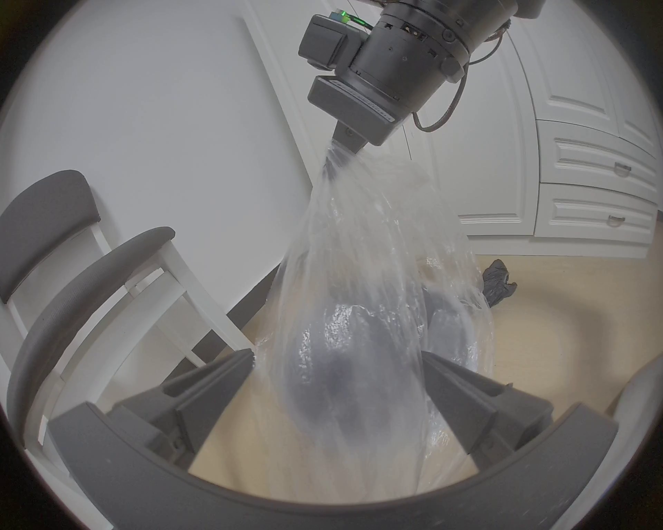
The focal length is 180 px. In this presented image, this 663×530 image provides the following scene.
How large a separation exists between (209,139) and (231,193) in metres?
0.240

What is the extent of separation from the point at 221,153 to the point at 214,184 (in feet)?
0.453

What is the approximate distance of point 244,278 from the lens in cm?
68.0

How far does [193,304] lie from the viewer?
0.219 m

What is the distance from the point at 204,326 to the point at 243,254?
0.314m

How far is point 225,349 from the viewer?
576 mm

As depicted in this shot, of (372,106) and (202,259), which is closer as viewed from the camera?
(372,106)

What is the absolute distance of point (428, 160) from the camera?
1.469 feet

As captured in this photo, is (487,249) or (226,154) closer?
(487,249)

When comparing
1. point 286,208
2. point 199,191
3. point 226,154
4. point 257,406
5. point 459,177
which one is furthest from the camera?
point 286,208

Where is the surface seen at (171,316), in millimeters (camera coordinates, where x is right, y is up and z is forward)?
(-516, -167, 445)

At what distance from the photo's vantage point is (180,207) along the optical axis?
1.526 feet

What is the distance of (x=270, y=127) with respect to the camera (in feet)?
2.415

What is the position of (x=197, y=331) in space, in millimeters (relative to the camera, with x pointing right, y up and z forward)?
(-467, -231, 511)

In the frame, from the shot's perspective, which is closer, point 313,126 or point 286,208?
point 313,126

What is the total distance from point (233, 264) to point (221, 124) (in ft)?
1.932

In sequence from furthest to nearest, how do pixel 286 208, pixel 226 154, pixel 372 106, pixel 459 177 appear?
pixel 286 208, pixel 226 154, pixel 459 177, pixel 372 106

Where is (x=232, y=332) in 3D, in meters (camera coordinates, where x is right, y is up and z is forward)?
(-0.162, -0.110, 0.260)

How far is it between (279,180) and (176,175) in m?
0.470

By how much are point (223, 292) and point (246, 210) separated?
34.4 cm

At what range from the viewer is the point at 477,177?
0.402 metres

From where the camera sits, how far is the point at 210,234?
0.562m

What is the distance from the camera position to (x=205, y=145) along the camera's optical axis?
19.81 inches
